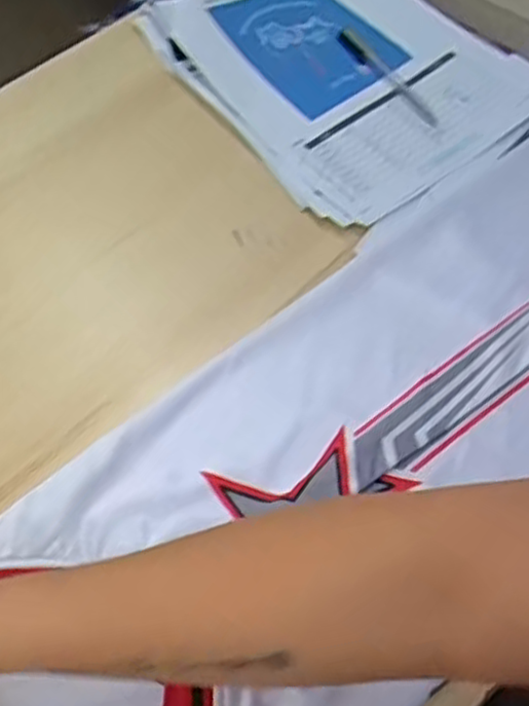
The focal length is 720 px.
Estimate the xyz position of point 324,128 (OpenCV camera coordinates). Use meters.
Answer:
(0.048, -0.184, 0.618)

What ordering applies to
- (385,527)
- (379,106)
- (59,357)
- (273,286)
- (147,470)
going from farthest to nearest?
(379,106)
(273,286)
(59,357)
(147,470)
(385,527)

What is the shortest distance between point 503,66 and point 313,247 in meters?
0.25

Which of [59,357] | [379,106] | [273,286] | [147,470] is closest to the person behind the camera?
[147,470]

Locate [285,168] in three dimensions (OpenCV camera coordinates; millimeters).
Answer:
(15, -146, 591)

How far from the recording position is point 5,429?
48.9cm

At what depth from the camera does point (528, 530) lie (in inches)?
10.43

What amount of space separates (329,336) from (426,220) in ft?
0.42

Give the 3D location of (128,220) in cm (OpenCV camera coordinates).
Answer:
(-10.7, -10.3, 56.7)

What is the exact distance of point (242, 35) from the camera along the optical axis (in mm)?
657

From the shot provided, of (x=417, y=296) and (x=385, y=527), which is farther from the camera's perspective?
(x=417, y=296)

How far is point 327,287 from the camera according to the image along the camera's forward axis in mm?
545

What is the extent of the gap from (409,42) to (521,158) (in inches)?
8.28

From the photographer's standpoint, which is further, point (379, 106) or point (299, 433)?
point (379, 106)

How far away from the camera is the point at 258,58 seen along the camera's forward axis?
2.145 ft

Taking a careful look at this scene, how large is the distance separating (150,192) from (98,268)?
84 mm

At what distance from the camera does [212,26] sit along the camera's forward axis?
0.65 m

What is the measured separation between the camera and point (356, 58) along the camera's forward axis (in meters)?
0.67

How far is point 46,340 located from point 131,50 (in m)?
0.30

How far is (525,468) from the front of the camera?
47.9 centimetres

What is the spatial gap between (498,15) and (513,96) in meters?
0.09

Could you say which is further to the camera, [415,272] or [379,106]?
[379,106]

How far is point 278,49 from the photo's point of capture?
66.1cm
